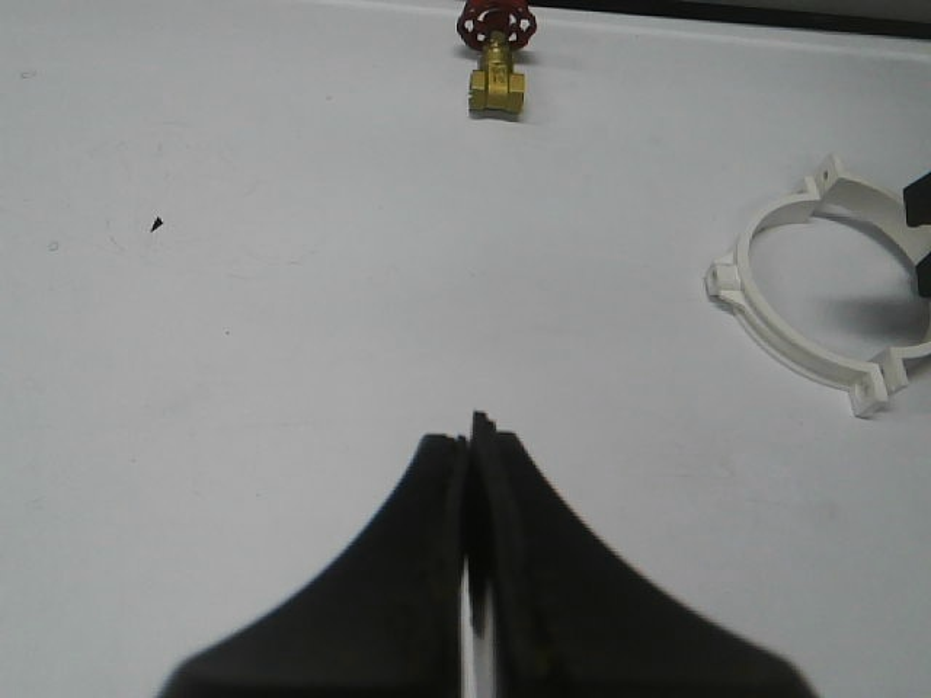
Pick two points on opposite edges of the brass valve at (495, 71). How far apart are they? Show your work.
Physical span: about 2.8 cm
Edge pixels: (475, 70), (520, 73)
Span in pixels = sqrt((520 - 475)^2 + (73 - 70)^2) = 45 px
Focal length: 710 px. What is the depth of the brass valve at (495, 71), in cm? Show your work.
Distance = focal length * physical span / span in pixels = 710 * 2.8 / 45 = 44.2 cm
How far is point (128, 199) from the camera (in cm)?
39.6
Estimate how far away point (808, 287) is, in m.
0.409
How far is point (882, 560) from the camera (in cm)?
32.3
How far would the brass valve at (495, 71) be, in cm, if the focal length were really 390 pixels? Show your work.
Distance = focal length * physical span / span in pixels = 390 * 2.8 / 45 = 24.3 cm
